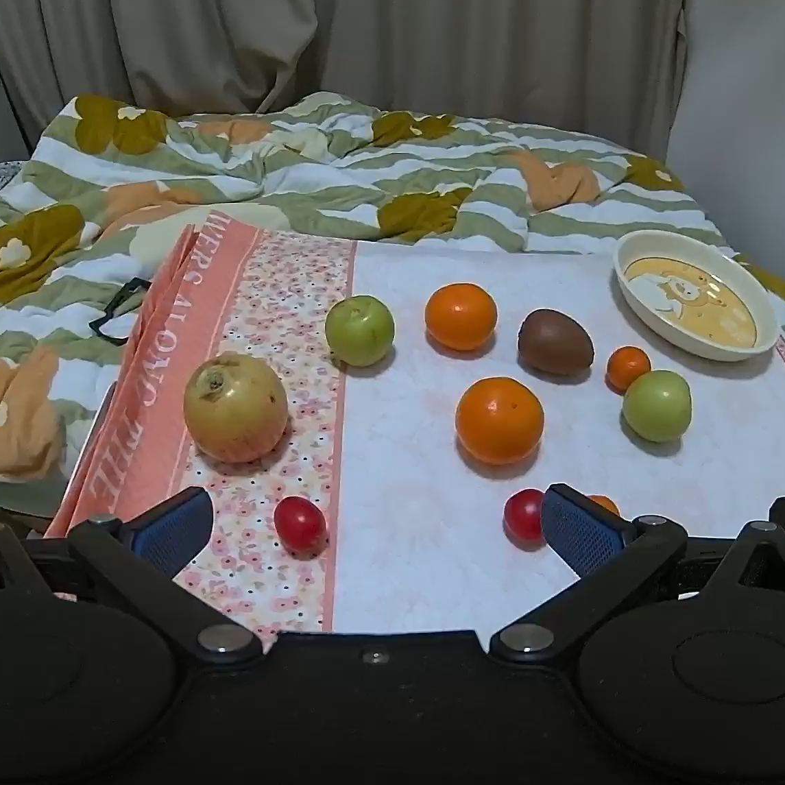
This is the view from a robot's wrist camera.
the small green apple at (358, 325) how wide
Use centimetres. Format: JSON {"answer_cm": 5.2}
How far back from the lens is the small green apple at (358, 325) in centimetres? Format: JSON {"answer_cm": 37.3}
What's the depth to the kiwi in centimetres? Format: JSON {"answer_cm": 37.6}
